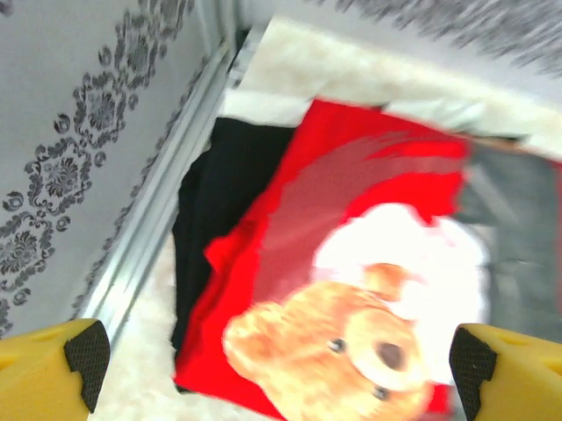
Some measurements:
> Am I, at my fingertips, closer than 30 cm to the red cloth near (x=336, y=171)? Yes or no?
Yes
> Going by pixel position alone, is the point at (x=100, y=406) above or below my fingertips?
Below
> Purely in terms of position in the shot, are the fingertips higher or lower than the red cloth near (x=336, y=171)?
Lower
